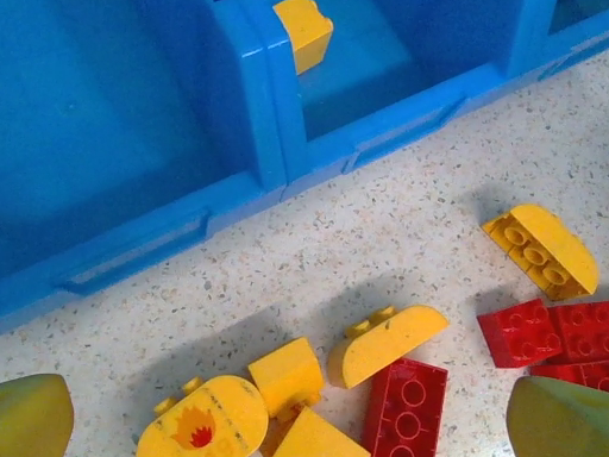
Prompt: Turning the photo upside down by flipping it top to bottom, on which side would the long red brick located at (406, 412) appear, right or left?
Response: right

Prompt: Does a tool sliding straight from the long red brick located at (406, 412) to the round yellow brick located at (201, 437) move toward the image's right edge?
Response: no

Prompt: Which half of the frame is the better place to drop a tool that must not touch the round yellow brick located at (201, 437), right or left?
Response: right

